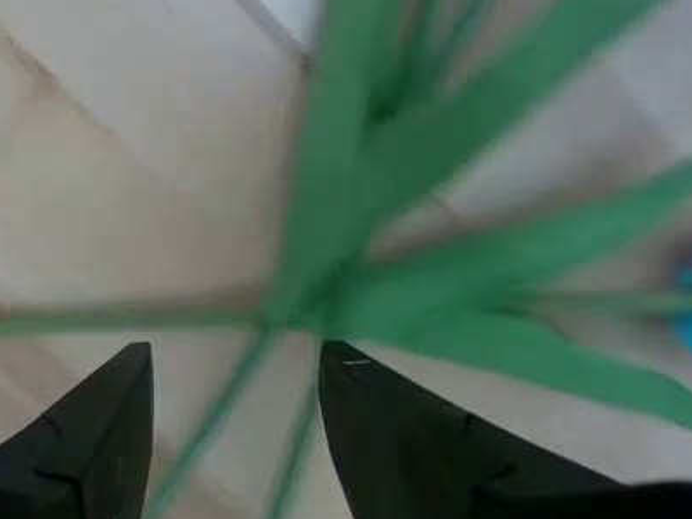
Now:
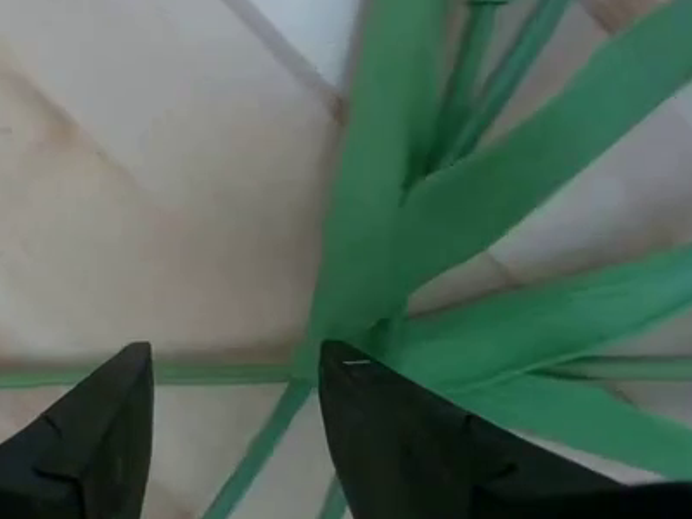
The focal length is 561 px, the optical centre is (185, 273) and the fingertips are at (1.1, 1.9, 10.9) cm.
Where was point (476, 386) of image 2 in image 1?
[424, 323]
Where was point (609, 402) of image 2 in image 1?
[547, 337]
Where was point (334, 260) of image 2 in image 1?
[298, 210]
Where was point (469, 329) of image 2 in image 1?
[418, 266]
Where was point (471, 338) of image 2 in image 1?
[420, 274]
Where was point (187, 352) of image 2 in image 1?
[162, 298]
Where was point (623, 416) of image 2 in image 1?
[562, 353]
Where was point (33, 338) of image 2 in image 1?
[16, 287]
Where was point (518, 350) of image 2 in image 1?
[464, 291]
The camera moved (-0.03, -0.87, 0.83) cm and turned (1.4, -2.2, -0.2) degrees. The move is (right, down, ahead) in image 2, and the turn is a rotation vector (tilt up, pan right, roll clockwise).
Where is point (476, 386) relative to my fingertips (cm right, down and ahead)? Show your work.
In image 1: (424, 323)
Lens distortion: small
With the camera's turn undone = (424, 323) rotated by (-1.4, 2.2, 0.2) degrees = (450, 339)
Shift in y = 339 - 386 = -47 px
Pixels from centre = 339 - 273 = 66 px
Depth = (focal length * move down - pixels from centre * move ahead) / shift = (561 * (-0.87) - 66 * 0.83) / (-47) = (-488.07 - 54.78) / (-47) = -542.85 / (-47) = 11.6 cm
Right of the camera = (x - centre x) * depth / focal length = (476 - 185) * 11.6 / 561 = 6.0 cm
Down from the camera = (y - centre y) * depth / focal length = (386 - 273) * 11.6 / 561 = 2.3 cm
Offset = (right, down, depth) - fingertips = (6.0, 2.3, 11.6) - (1.1, 1.9, 10.9) = (4.9, 0.4, 0.7) cm
Would the fingertips close on that exact spot? no
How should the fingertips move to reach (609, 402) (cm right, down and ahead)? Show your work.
In image 1: (547, 337)
Lens distortion: small
With the camera's turn undone = (547, 337) rotated by (-1.4, 2.2, 0.2) degrees = (579, 354)
Shift in y = 354 - 402 = -48 px
Pixels from centre = 354 - 273 = 81 px
Depth = (focal length * move down - pixels from centre * move ahead) / shift = (561 * (-0.87) - 81 * 0.83) / (-48) = (-488.07 - 67.23) / (-48) = -555.3 / (-48) = 11.6 cm
Right of the camera = (x - centre x) * depth / focal length = (609 - 185) * 11.6 / 561 = 8.8 cm
Down from the camera = (y - centre y) * depth / focal length = (402 - 273) * 11.6 / 561 = 2.7 cm
Offset = (right, down, depth) - fingertips = (8.8, 2.7, 11.6) - (1.1, 1.9, 10.9) = (7.7, 0.8, 0.7) cm
Would the fingertips close on that exact spot? no
